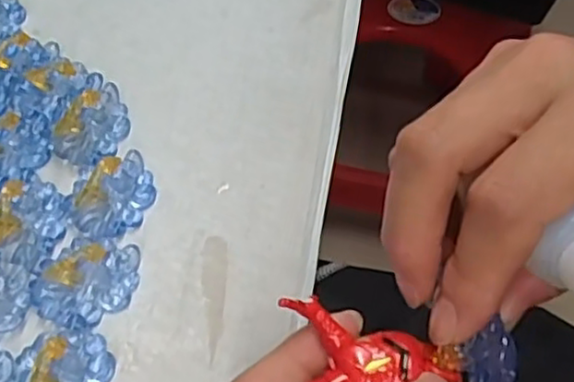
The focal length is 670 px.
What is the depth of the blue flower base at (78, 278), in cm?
23.5
